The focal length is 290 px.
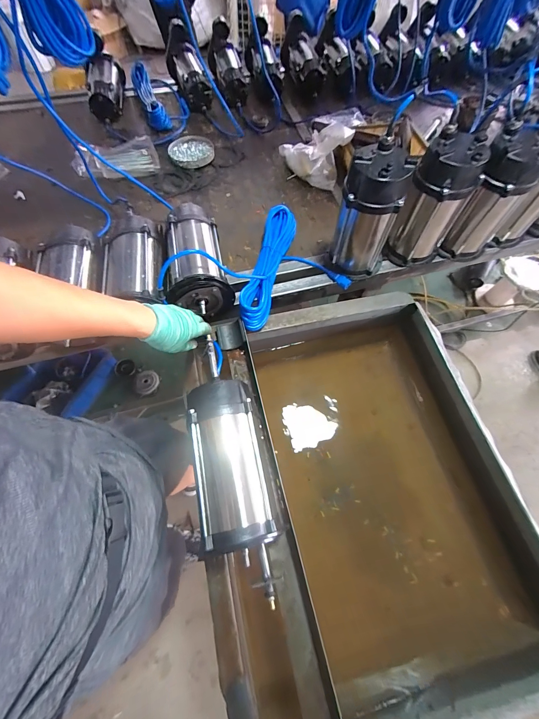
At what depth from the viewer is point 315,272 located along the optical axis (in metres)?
0.747

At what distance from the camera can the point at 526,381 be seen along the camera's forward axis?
4.778 feet

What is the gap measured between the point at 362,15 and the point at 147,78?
0.856 metres

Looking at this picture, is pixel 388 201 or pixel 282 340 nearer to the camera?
pixel 388 201

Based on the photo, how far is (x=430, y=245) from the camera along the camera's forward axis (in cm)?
69.5

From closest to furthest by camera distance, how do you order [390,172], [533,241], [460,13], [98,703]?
[390,172], [460,13], [533,241], [98,703]

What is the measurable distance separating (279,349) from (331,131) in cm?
60.2

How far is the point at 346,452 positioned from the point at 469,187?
0.643 metres

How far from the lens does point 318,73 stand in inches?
39.68

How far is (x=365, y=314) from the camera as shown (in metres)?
0.712

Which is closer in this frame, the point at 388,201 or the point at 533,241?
the point at 388,201

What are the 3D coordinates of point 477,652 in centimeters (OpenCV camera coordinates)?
(38.5, 54.2, 53.9)

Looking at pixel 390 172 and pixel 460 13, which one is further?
pixel 460 13

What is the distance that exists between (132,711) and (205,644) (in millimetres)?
275

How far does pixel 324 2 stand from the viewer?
1316 millimetres

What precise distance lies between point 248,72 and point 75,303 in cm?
120.8

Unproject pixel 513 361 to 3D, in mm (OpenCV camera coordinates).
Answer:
(1246, 8, 1488)

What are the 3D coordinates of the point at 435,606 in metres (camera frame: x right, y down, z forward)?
(0.340, 0.507, 0.598)

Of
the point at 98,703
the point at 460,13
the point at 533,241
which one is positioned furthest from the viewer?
the point at 98,703

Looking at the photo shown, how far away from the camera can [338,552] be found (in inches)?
25.22

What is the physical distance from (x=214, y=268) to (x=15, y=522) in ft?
1.624

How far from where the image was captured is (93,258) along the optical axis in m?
0.649

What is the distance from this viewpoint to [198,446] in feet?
1.521
